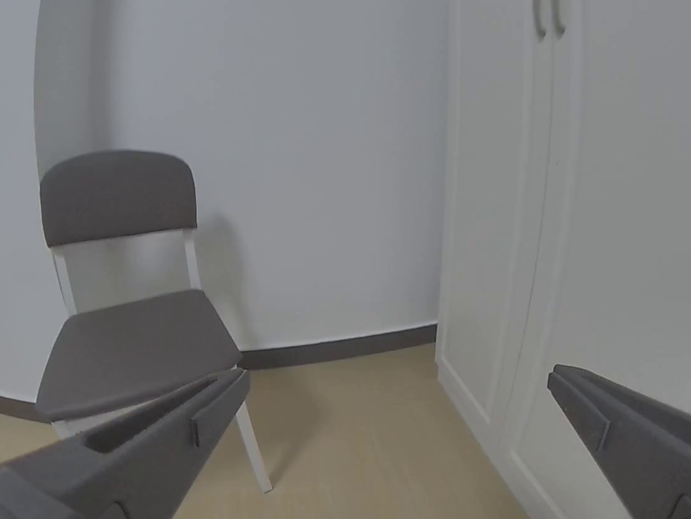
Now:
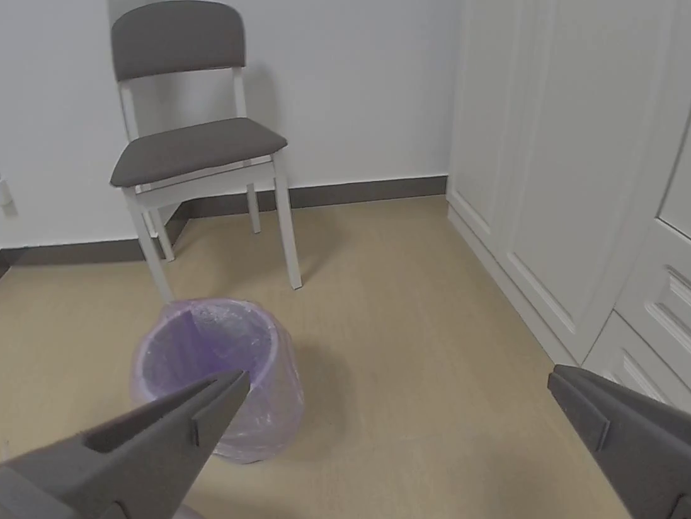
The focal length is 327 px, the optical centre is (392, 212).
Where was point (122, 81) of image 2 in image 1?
[53, 247]
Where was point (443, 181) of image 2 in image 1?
[432, 333]
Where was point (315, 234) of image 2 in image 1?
[286, 410]
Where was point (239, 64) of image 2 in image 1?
[190, 226]
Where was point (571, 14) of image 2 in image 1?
[600, 206]
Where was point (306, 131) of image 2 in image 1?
[271, 285]
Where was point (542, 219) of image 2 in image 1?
[556, 433]
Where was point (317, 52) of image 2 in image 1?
[283, 201]
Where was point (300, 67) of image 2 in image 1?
[264, 218]
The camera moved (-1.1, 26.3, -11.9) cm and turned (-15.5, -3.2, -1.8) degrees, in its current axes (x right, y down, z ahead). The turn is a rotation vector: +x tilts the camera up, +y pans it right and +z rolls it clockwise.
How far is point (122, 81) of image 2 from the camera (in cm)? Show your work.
Same point in image 1: (53, 247)
Lens distortion: too large to triangulate
Depth ≈ 71.4 cm
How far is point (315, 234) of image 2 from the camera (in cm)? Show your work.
Same point in image 1: (286, 410)
Lens distortion: too large to triangulate
Depth ≈ 117.0 cm
